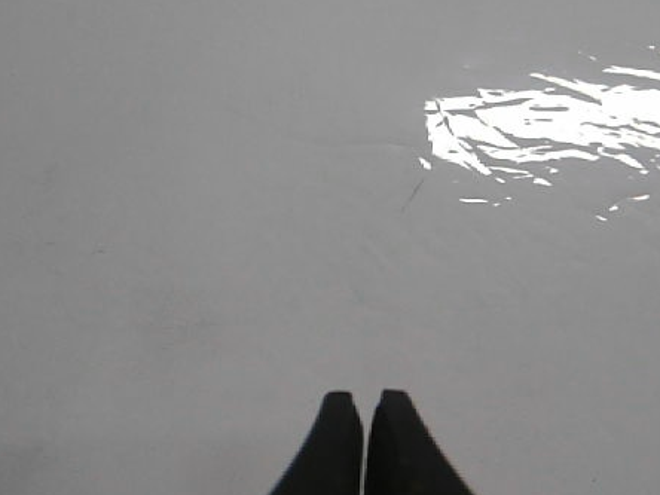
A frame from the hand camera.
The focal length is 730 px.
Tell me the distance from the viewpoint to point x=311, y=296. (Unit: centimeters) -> 27.7 centimeters
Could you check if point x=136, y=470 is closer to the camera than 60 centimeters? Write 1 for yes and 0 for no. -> 1
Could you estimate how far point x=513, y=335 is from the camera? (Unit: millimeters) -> 269 millimeters
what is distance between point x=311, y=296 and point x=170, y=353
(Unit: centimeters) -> 5.6 centimeters
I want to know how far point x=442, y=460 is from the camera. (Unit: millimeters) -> 91 millimeters
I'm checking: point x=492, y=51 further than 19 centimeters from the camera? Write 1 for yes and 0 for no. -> 1
